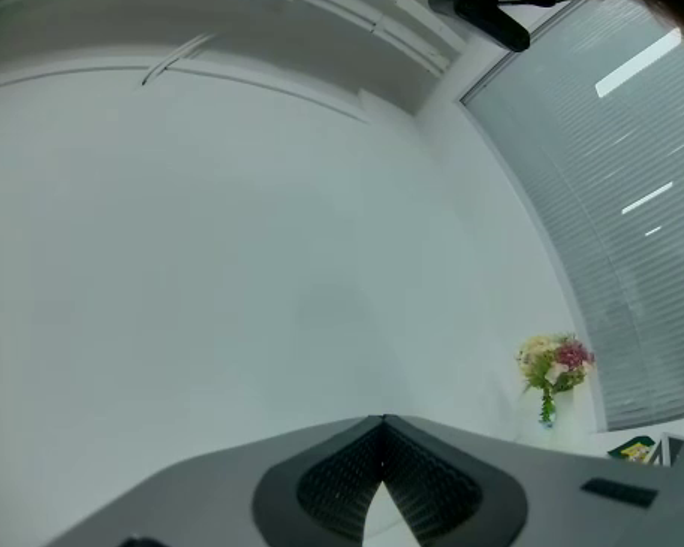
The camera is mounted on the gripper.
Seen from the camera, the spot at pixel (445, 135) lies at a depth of 106.8 centimeters.
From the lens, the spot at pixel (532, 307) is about 59.2 centimeters away.
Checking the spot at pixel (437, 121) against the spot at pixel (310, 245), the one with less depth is the spot at pixel (310, 245).
